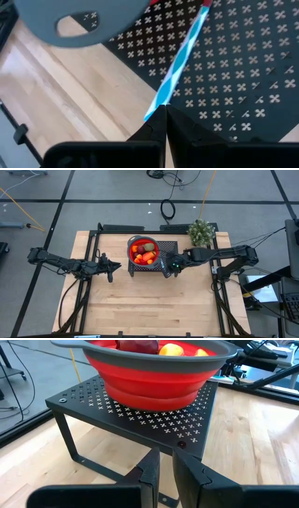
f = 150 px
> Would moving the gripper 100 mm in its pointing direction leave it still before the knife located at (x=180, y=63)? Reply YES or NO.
NO.
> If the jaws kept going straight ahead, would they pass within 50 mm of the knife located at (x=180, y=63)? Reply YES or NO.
YES.
